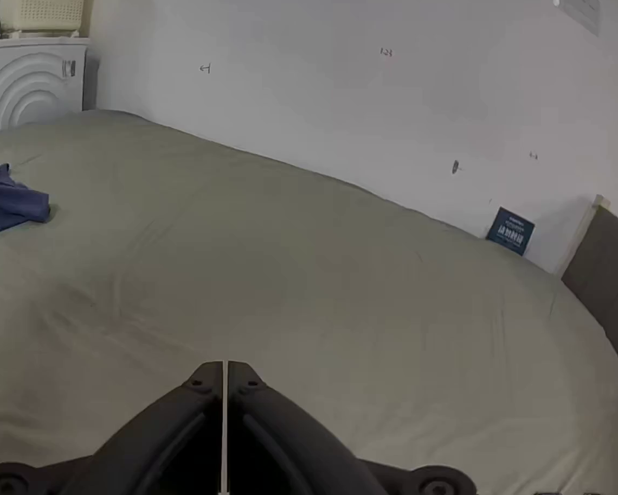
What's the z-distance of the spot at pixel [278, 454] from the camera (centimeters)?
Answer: approx. 6.4 centimeters
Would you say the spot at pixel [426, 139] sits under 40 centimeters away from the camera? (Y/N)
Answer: N
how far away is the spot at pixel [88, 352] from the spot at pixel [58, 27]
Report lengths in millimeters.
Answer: approx. 1455 millimeters
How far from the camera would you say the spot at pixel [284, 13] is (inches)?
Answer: approx. 33.5 inches
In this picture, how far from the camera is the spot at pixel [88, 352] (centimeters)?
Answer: approx. 24.0 centimeters
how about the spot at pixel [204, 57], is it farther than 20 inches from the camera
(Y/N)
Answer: Y
